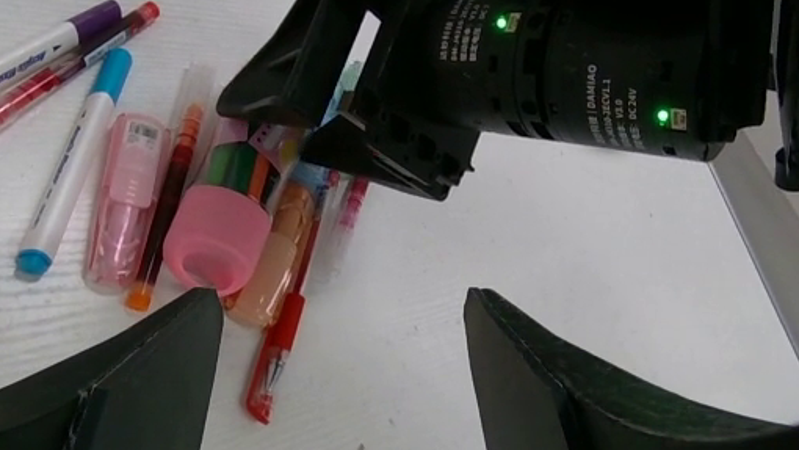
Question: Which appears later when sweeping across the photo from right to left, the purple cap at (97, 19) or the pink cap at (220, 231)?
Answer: the purple cap

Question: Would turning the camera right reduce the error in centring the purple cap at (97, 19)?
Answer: no

